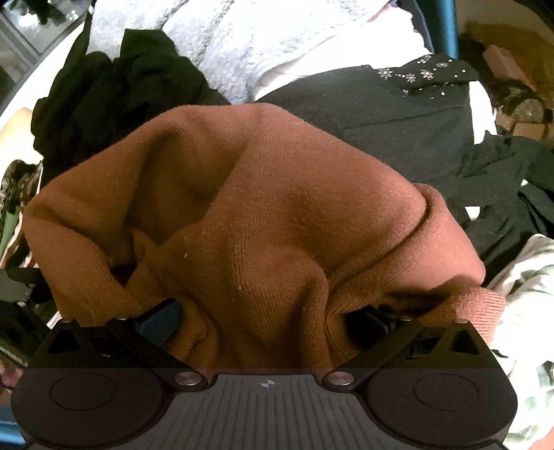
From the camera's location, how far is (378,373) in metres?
0.055

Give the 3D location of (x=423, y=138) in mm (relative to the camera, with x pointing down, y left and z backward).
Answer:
(-83, -123, -166)

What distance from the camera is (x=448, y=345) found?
6.1cm

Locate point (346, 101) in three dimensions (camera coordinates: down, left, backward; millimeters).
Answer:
(-107, -58, -168)

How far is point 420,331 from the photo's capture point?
75mm

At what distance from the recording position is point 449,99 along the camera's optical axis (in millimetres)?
164

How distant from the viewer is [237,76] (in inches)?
6.94

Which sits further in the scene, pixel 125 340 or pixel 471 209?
pixel 471 209

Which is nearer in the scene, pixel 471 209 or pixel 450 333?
pixel 450 333

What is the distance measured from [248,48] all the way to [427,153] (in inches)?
6.58

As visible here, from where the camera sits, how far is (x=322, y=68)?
0.553 feet

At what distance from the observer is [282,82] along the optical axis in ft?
0.573

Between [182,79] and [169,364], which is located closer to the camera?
[169,364]

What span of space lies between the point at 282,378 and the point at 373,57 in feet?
0.787

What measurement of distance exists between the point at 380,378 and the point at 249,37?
0.235 meters

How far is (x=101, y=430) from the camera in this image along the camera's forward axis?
0.033 metres

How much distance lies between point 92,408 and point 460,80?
320 millimetres
